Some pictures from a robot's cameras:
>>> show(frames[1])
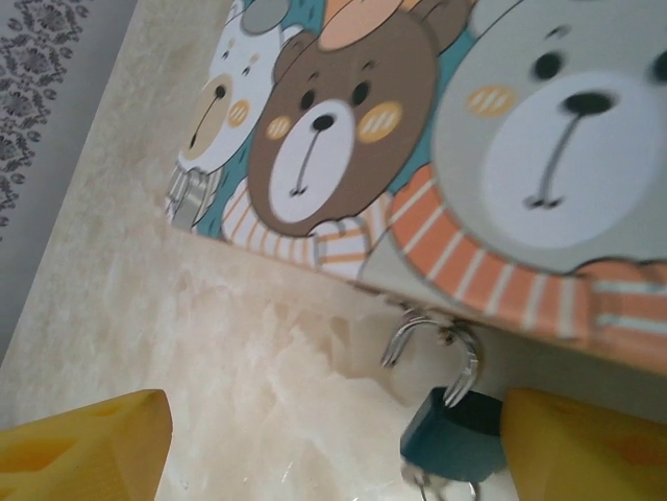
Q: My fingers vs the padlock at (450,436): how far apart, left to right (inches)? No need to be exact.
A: right by 1 in
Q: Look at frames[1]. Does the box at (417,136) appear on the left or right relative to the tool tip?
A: right
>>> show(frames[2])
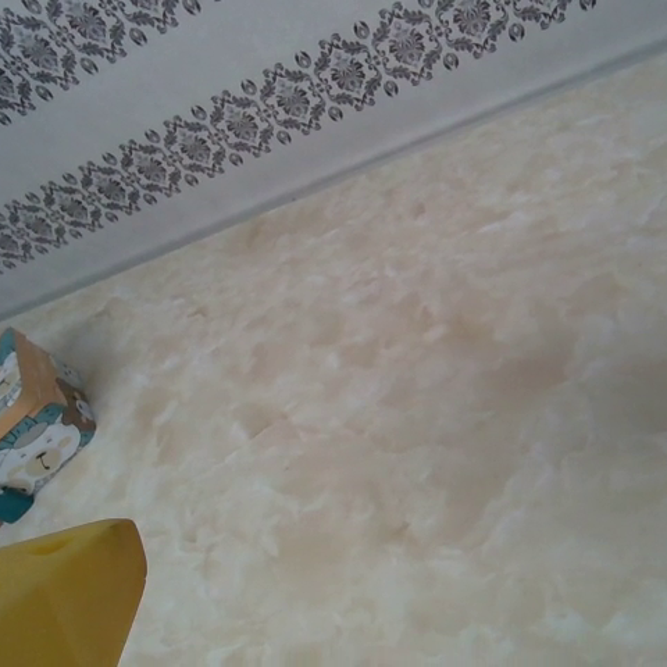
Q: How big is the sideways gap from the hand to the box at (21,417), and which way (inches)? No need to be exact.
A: left by 12 in
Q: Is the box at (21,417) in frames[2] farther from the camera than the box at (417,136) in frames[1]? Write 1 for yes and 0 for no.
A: 1
